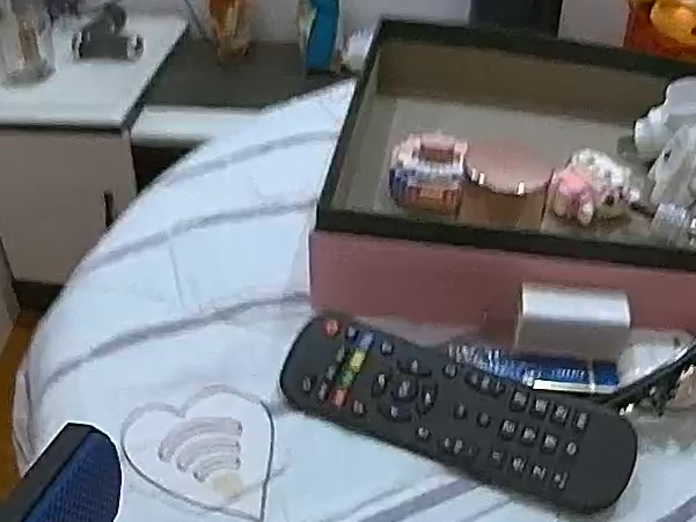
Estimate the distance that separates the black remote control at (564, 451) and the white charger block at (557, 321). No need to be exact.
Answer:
around 6 centimetres
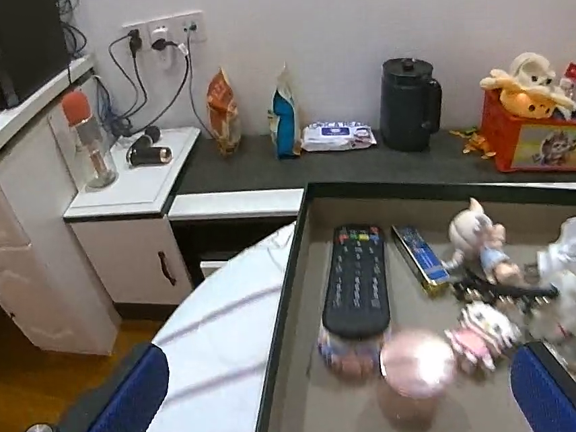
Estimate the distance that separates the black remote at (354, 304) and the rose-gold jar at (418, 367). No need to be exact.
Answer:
around 7 centimetres
